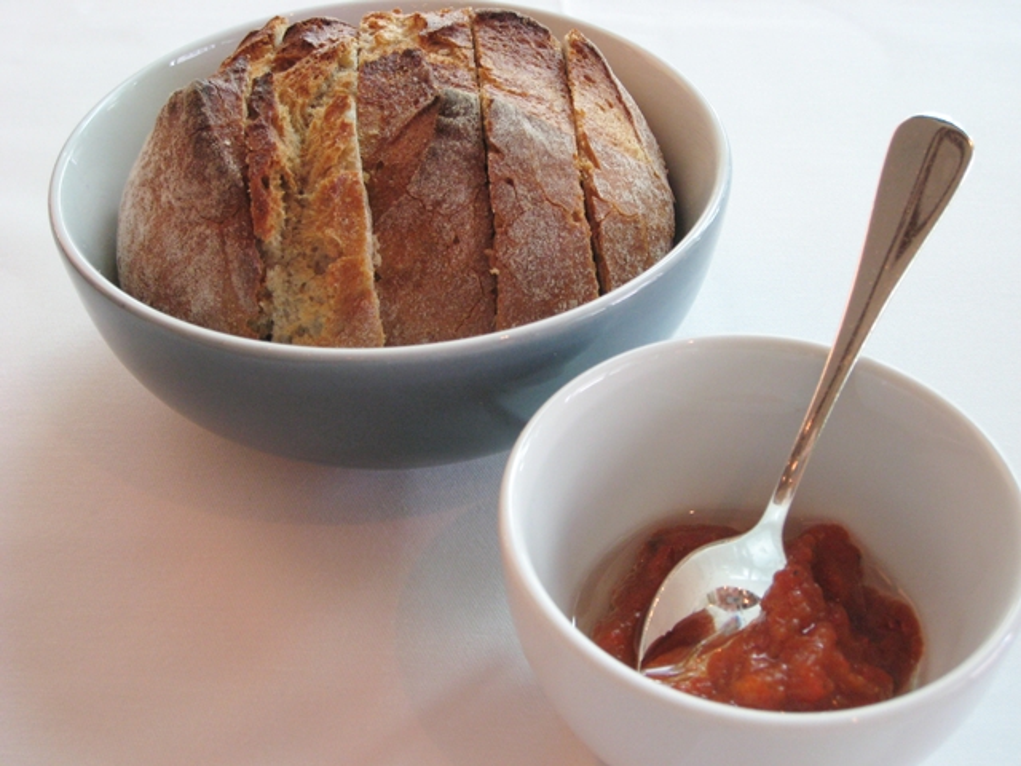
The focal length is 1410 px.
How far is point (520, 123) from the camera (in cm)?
36.3
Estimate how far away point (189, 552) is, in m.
0.35
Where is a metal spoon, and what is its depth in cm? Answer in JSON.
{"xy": [878, 275], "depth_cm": 32.0}
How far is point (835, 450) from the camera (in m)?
0.33
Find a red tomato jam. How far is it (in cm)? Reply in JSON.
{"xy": [787, 635], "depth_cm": 29.5}
